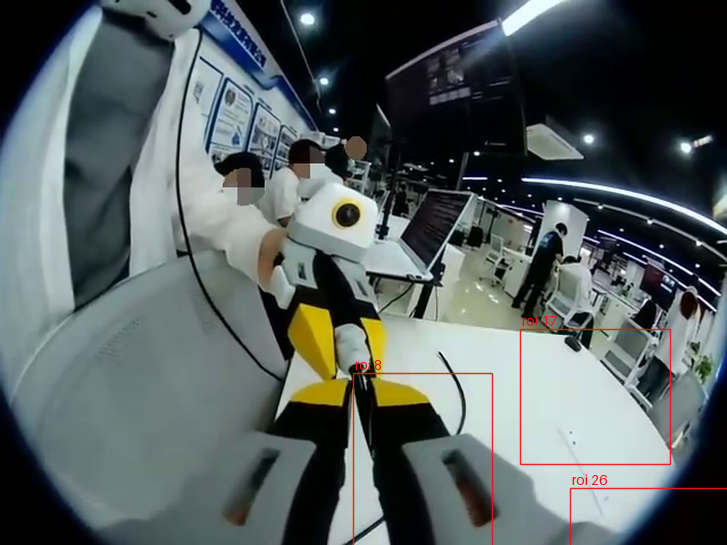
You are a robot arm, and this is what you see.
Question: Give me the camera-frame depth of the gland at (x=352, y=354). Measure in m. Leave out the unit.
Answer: 0.129

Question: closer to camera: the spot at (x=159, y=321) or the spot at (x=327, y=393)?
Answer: spot at (x=327, y=393)

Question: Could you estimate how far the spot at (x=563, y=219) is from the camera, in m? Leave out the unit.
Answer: 4.091

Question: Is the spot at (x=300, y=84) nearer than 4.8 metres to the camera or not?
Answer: Yes.

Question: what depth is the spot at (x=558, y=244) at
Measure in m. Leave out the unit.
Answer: 2.462

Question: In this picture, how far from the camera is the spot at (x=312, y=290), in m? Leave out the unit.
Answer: 0.159

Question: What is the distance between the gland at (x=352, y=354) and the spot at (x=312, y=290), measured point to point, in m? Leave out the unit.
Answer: 0.054

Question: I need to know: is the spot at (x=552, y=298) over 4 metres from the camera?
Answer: No.

